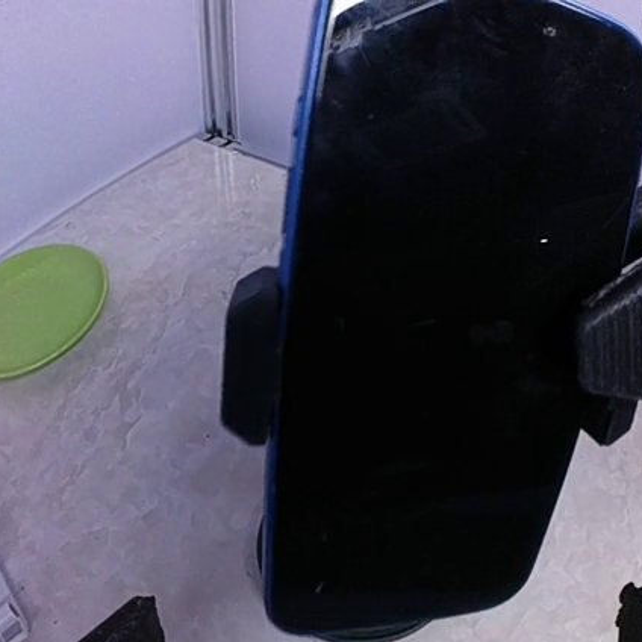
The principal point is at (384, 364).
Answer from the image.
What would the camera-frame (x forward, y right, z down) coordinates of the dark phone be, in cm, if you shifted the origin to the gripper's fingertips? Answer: -1.2, 1.3, -9.0
